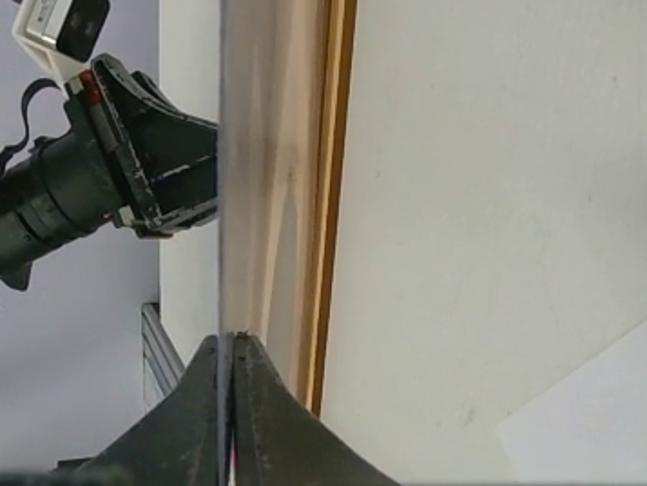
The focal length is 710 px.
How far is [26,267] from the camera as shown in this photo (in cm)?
43.3

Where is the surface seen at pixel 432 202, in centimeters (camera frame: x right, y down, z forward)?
(4.6, -1.7, 31.2)

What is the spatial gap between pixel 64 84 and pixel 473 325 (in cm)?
24.8

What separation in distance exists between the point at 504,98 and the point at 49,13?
0.249 meters

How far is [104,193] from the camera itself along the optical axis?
0.379 metres

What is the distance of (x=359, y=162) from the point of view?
0.363 meters

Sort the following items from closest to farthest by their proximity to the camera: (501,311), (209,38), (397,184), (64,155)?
(501,311) < (397,184) < (64,155) < (209,38)

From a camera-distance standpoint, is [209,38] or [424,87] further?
[209,38]

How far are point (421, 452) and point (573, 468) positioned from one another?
3.81 inches

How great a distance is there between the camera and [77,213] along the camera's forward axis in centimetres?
38.9

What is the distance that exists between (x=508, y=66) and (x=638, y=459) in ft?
0.454

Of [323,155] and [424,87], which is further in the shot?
[323,155]

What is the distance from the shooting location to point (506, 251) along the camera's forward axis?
27.3cm

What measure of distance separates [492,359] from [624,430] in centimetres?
6.3

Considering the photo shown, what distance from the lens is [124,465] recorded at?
0.078 meters

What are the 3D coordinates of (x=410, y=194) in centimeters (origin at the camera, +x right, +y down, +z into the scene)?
(3.8, -2.1, 32.6)

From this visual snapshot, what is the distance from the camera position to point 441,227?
0.307 metres

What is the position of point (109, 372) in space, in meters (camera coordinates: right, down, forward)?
(-0.284, 0.172, 0.908)

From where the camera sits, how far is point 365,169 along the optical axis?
360 mm

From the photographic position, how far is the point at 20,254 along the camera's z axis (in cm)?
40.3

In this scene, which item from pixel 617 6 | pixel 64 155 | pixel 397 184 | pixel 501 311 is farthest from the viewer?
pixel 64 155

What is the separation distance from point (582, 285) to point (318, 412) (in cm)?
23.0

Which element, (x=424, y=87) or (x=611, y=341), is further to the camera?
(x=424, y=87)
